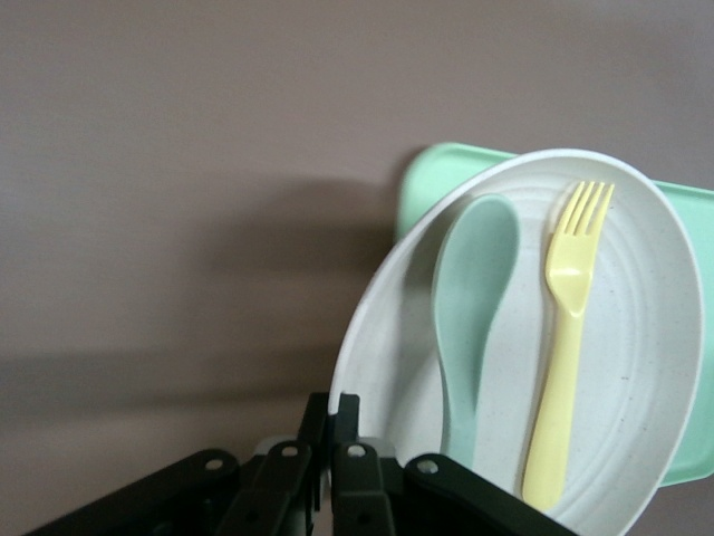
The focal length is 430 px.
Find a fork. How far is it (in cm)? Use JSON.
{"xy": [576, 237], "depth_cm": 20.7}
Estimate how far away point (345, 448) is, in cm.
12.2
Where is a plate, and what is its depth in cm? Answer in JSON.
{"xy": [640, 357], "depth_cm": 23.5}
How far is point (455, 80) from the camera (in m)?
0.275
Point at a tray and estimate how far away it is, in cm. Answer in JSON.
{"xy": [444, 166], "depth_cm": 27.3}
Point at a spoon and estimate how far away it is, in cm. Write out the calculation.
Pixel: (480, 248)
Endpoints: (444, 409), (490, 194)
Size in the image = √((490 - 444)² + (409 - 194)²) = 220 px
Actual size ≈ 9.0 cm
Depth = focal length × actual size / size in the image = 430 × 9.0 / 220 = 17.6 cm
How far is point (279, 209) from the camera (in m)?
0.243
